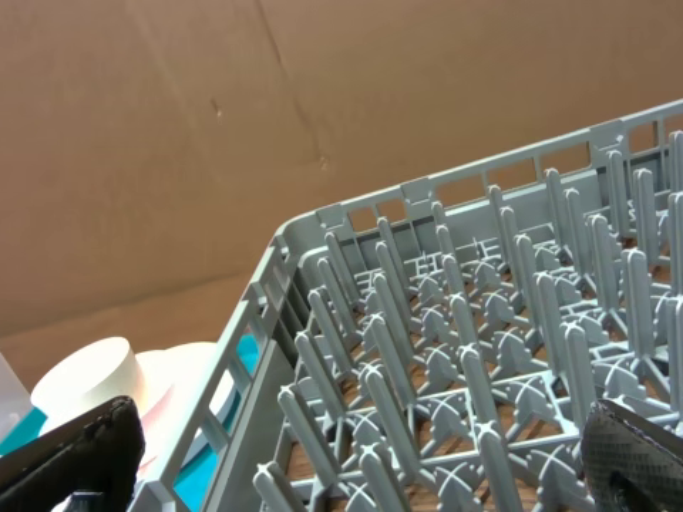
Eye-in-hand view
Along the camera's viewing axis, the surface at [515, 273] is 39.1 cm out.
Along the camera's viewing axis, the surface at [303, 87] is 55.6 cm out.
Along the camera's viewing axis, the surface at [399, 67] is 52.7 cm out.
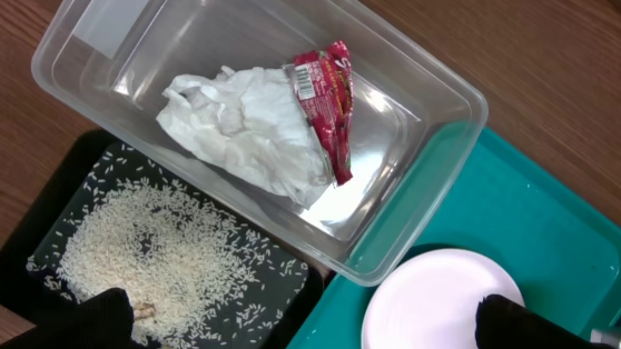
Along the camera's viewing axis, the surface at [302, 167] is 35.0 cm out.
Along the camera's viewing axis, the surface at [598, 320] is 41.6 cm out.
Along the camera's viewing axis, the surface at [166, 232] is 36.9 cm out.
